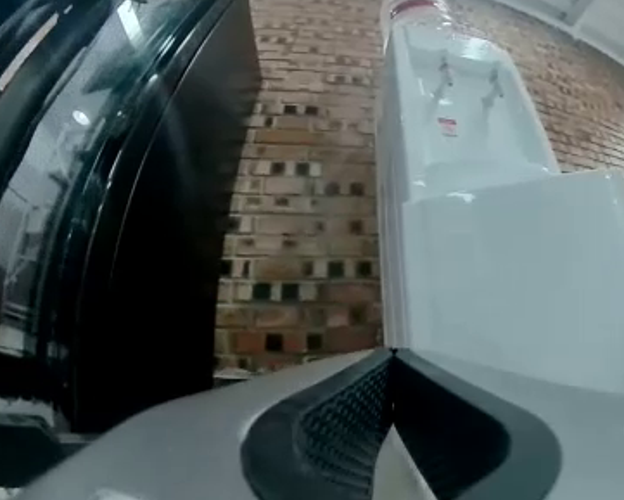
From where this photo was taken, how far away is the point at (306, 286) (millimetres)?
682 millimetres
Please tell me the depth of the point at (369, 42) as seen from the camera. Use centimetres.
93.1 centimetres
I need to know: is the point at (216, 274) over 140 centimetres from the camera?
No
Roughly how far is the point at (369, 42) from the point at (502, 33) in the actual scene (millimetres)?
971 millimetres
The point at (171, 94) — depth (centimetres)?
39.1 centimetres
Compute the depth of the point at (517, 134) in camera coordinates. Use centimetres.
35.2 centimetres
